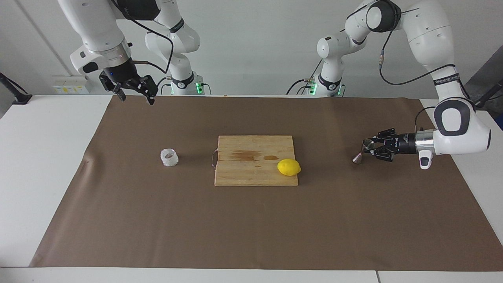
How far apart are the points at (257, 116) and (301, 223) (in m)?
0.539
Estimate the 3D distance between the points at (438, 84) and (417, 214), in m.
0.474
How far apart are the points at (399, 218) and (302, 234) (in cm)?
36.8
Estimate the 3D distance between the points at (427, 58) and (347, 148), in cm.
44.5
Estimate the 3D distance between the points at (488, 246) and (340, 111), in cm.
72.8
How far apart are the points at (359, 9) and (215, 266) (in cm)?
107.6
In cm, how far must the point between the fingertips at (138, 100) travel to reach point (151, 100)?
5.6
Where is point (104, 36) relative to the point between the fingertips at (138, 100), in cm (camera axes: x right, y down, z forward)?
3.3, -10.1, -22.3
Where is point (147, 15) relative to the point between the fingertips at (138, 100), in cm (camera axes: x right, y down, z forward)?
10.8, -16.9, -18.2
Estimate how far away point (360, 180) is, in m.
0.972
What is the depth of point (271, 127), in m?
1.135
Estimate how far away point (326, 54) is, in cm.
111.9
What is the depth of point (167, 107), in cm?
120.6
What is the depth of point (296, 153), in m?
1.043
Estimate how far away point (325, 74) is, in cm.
127.3
